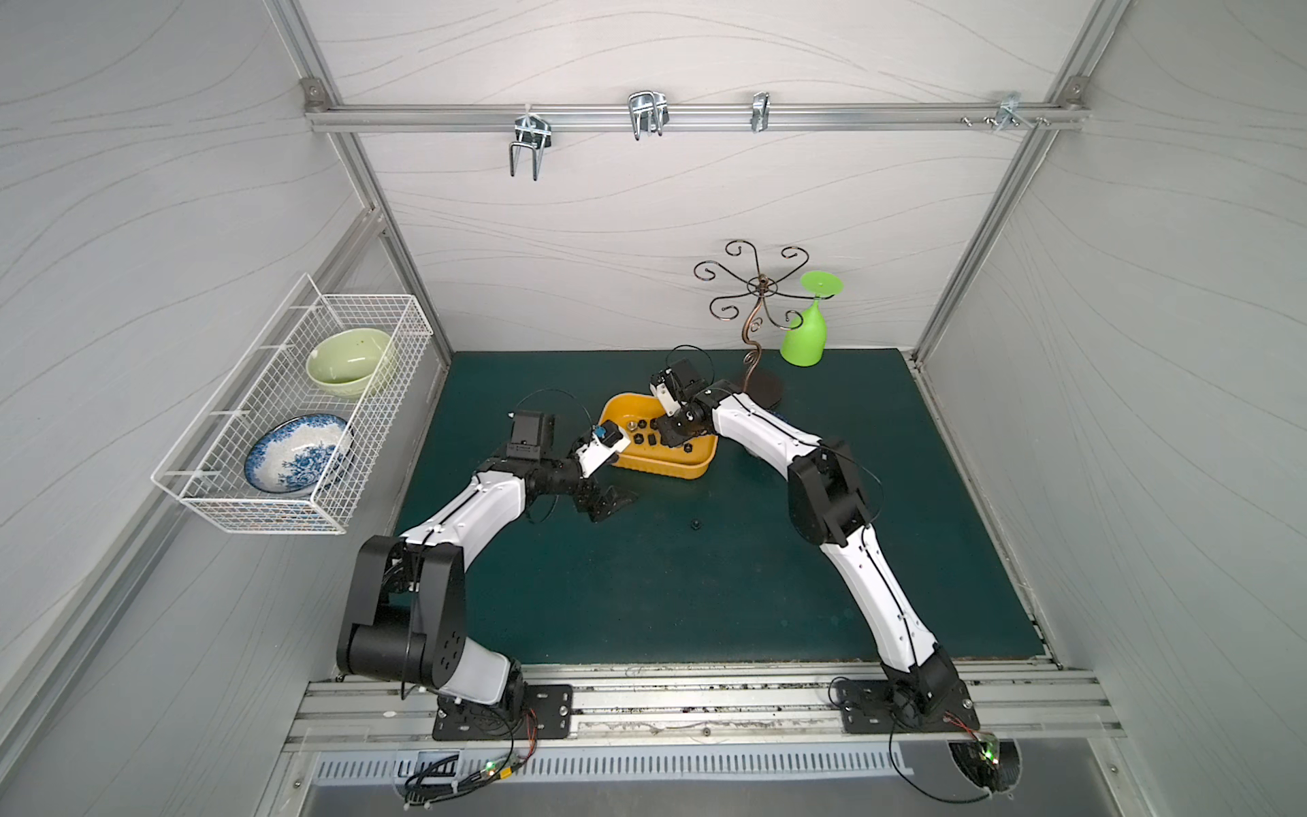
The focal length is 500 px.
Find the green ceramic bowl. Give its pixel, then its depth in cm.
(344, 363), 73.1 cm
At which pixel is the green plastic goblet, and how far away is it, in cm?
(805, 345), 95.6 cm
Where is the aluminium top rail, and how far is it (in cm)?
(318, 116), 78.2 cm
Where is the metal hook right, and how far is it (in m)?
(1011, 110), 0.780 m
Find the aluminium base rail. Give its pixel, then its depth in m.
(619, 707), 0.764 m
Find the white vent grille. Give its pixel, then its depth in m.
(797, 760), 0.714 m
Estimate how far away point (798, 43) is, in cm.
77.1
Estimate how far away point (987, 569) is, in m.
0.931
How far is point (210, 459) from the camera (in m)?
0.577
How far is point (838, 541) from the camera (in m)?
0.660
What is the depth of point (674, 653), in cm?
81.0
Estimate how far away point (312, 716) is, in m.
0.760
